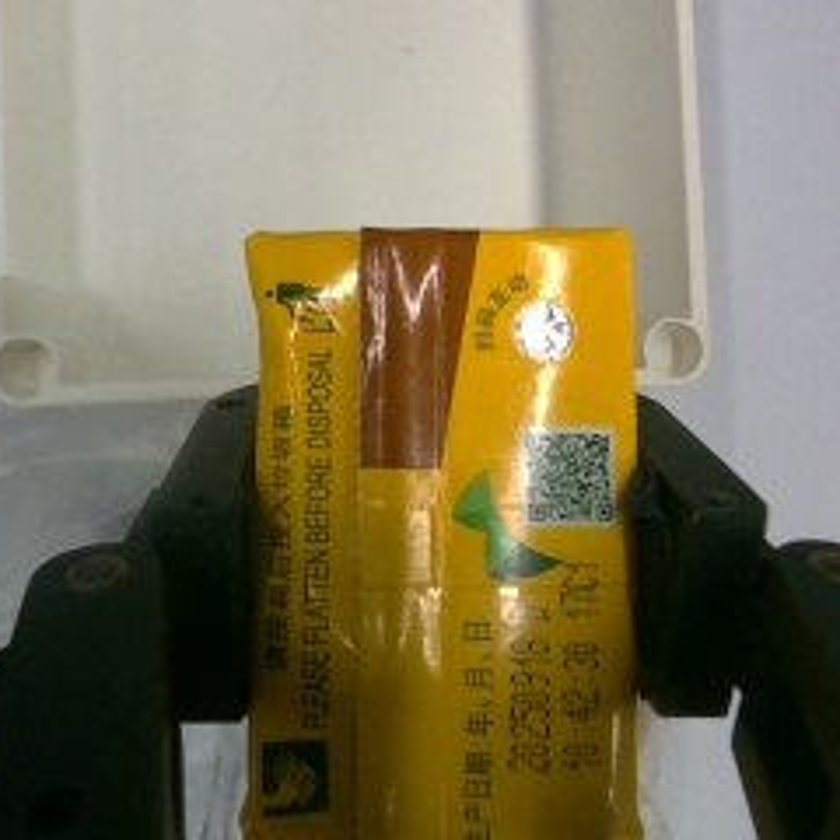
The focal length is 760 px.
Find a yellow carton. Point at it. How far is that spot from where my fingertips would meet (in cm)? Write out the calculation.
Where the fingertips would meet: at (443, 463), depth ≈ 11.2 cm
Yellow carton: at (442, 726), depth ≈ 7.8 cm
Forward = object depth - fingertip depth = 7.8 - 11.2 = -3.4 cm
Right of the fingertips ≈ -0.3 cm
Down from the fingertips ≈ 2.5 cm
Straight-line distance = √(forward² + right² + down²) = √((-3.4)² + (-0.3)² + 2.5²) = 4.2 cm
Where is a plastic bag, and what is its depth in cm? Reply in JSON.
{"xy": [33, 484], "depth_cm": 20.4}
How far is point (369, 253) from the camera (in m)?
0.077
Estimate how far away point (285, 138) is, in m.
0.278
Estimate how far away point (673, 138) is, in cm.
21.2
